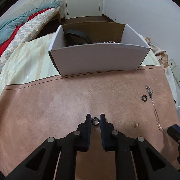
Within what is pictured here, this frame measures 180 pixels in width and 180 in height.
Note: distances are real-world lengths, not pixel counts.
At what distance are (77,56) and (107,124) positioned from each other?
0.360 ft

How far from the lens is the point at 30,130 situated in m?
0.12

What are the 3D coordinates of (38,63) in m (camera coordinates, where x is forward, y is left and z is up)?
(0.190, 0.138, 0.072)

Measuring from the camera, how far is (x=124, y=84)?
16.2 centimetres

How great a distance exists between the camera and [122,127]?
0.413ft

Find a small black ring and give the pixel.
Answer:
[95, 122]

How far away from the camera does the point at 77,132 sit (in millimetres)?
78

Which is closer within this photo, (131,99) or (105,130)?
(105,130)

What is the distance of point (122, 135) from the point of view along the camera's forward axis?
0.07 metres

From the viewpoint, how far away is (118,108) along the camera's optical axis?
0.462ft

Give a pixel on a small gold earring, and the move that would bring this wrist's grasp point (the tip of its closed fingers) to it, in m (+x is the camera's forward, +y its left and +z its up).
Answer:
(136, 124), offset (-0.003, -0.075, -0.021)

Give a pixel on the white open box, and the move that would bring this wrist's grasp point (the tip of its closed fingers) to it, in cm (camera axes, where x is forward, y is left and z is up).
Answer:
[100,58], offset (1.1, -1.0, 9.6)

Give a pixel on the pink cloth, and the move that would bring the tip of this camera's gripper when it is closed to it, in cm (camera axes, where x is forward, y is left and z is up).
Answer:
(52, 105), offset (1.6, 7.6, 1.3)

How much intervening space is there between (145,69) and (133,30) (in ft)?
0.34

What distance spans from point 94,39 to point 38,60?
0.17 m

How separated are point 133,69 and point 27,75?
0.26 metres

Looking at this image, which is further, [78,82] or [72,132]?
[78,82]

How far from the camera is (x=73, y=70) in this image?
159 millimetres

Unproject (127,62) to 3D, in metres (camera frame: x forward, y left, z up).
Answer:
(0.154, -0.075, 0.057)

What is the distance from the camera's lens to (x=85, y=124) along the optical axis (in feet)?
0.32

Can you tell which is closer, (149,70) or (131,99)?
(131,99)
